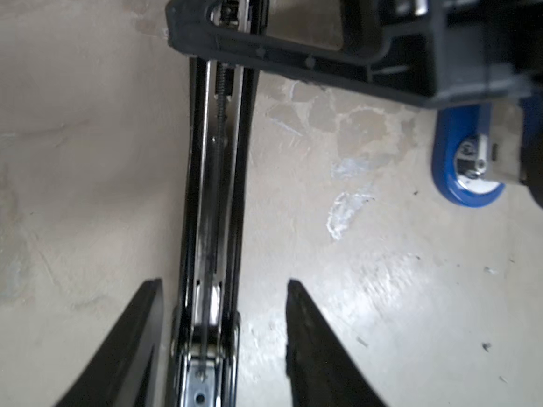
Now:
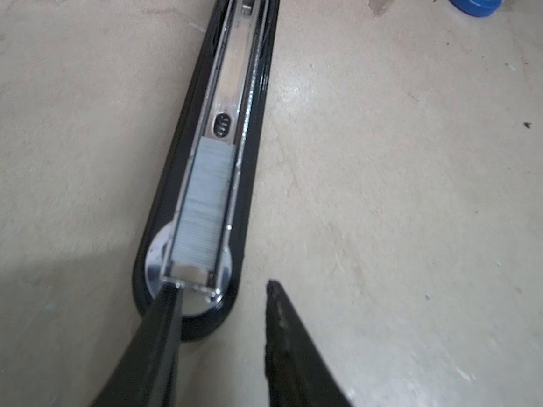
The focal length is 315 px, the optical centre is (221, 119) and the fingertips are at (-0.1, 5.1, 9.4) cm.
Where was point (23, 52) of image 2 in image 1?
out of view
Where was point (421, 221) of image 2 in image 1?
out of view
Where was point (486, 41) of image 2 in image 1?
[471, 238]
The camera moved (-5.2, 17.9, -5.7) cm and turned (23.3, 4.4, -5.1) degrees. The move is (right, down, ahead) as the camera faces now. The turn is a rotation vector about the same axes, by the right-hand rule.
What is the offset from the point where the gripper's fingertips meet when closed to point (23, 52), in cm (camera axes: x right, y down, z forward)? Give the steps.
Same point in image 1: out of view, so can't triangulate
Depth ≈ 13.7 cm
Right of the camera ≈ -8.6 cm
Down from the camera ≈ -2.7 cm
From the fingertips = (right, down, depth) - fingertips = (-8.6, -2.7, 13.7) - (-0.1, 5.1, 9.4) = (-8.5, -7.8, 4.3) cm
Is that point where the fingertips would close? no
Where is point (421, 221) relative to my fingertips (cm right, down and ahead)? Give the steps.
Same point in image 1: out of view, so can't triangulate
Depth ≈ 13.8 cm
Right of the camera ≈ 8.9 cm
Down from the camera ≈ 4.2 cm
From the fingertips = (right, down, depth) - fingertips = (8.9, 4.2, 13.8) - (-0.1, 5.1, 9.4) = (9.0, -0.9, 4.4) cm
Is that point where the fingertips would close? no
